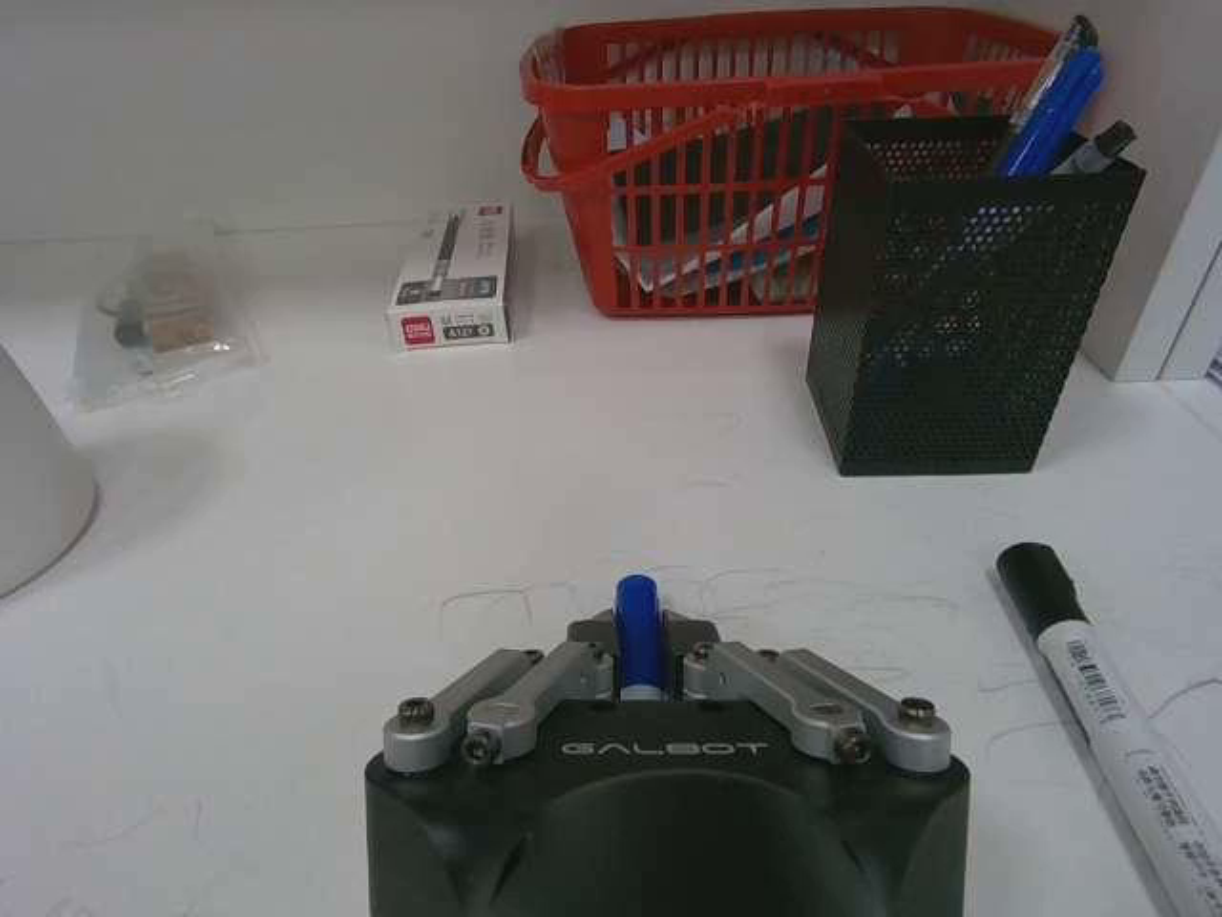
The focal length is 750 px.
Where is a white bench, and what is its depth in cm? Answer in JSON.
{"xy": [287, 629], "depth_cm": 23.6}
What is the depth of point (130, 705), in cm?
21.6
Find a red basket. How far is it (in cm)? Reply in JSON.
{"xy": [707, 182], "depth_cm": 32.7}
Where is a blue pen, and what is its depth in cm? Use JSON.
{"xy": [636, 623], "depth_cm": 19.9}
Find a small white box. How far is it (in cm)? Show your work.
Pixel: (455, 279)
Edges: (398, 277), (506, 277)
Span in the image = 506 − 398 = 108 px
True span ≈ 5.9 cm
Depth = focal length × true span / span in the image = 750 × 5.9 / 108 = 41.0 cm
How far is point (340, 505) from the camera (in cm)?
28.3
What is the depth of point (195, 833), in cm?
18.5
